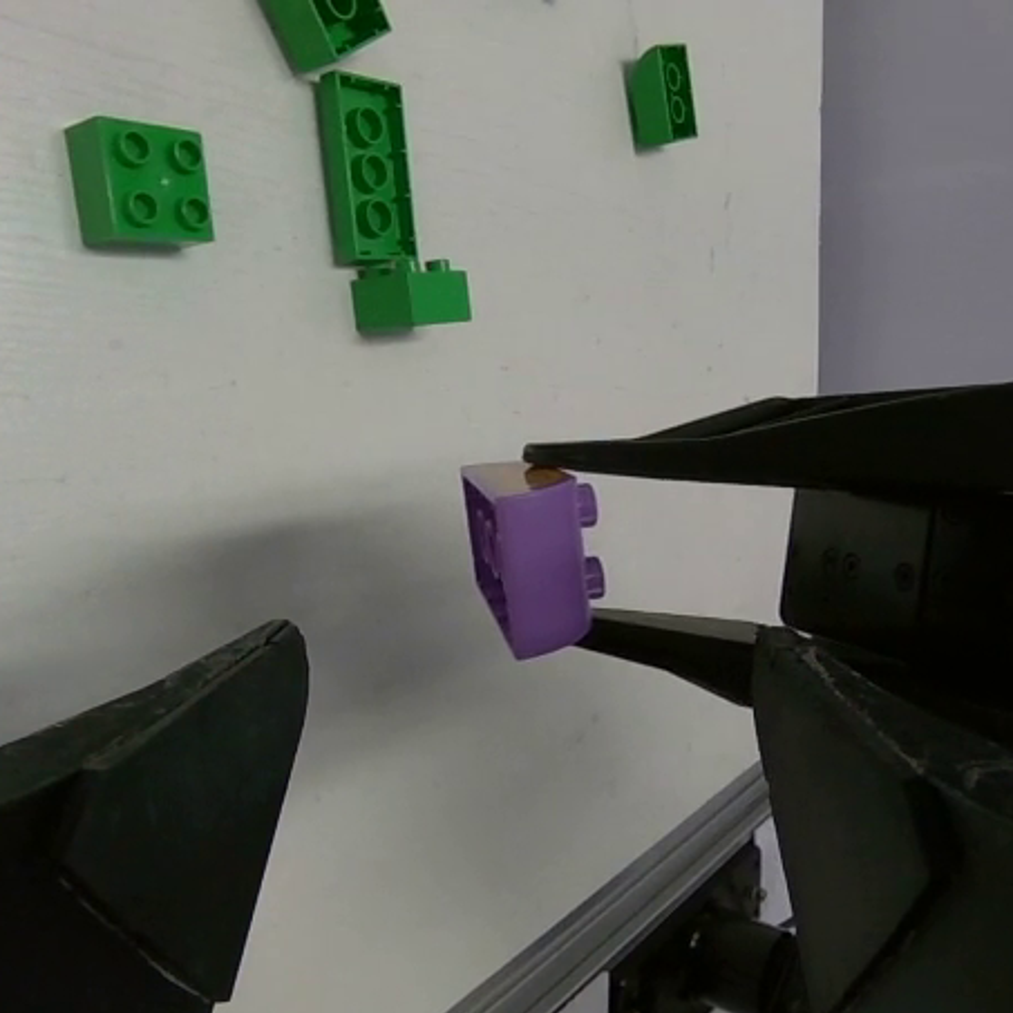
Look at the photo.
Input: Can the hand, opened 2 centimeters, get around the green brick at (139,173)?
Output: No
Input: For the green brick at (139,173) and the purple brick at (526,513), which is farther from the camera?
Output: The green brick
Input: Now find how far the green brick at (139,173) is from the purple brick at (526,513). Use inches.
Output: About 6.7 inches
